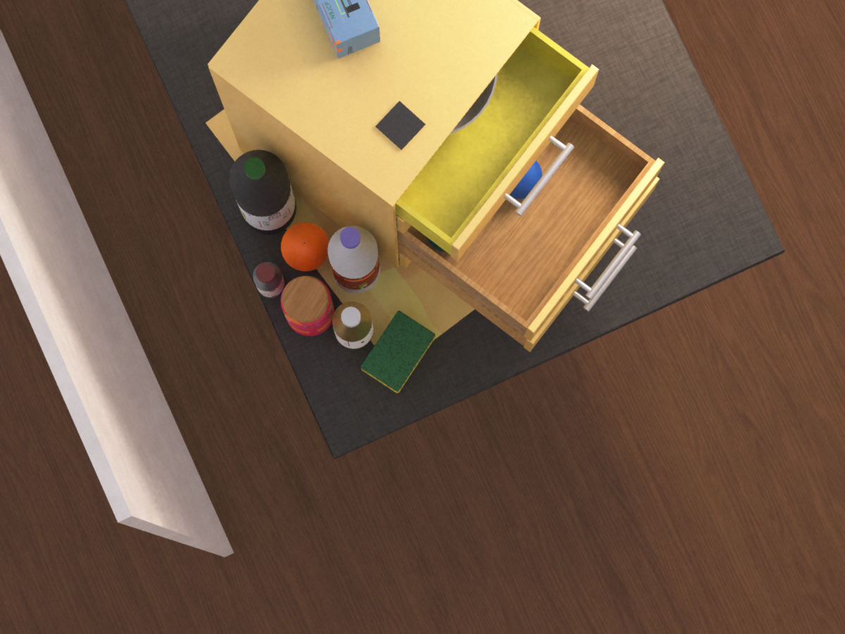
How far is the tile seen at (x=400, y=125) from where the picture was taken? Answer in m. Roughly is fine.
Maybe 2.9 meters.

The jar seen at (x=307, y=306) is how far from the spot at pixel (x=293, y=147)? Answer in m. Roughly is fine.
The distance is about 0.3 meters.

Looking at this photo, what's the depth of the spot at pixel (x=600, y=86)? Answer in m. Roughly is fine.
About 3.5 meters.

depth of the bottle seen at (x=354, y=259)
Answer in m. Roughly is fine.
Roughly 3.2 meters.

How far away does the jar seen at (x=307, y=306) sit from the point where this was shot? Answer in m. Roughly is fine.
The jar seen at (x=307, y=306) sits about 3.3 meters away.

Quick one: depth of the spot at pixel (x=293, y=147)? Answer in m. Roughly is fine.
Looks like 3.1 meters.

